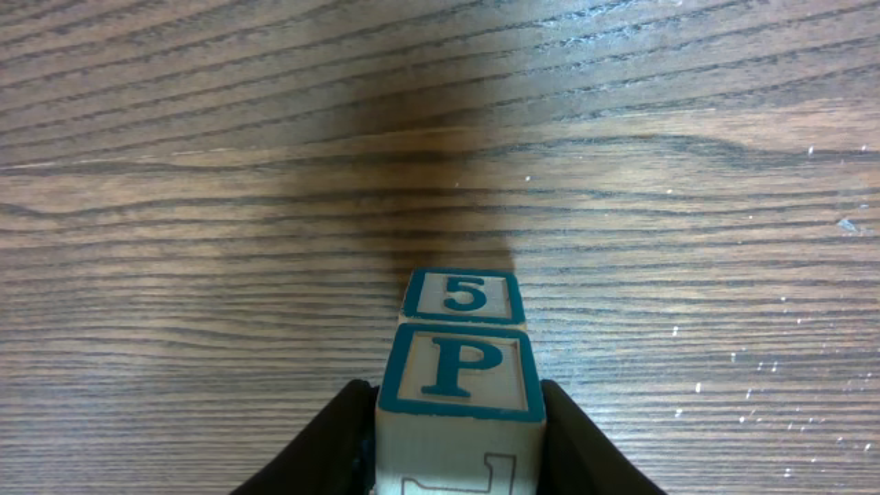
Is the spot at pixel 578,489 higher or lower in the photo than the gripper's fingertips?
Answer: In the photo, the spot at pixel 578,489 appears lower than the gripper's fingertips.
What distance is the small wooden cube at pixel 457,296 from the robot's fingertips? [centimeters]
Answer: 2.8 cm away.
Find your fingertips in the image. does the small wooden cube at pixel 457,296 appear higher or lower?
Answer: The small wooden cube at pixel 457,296 is higher in the image.
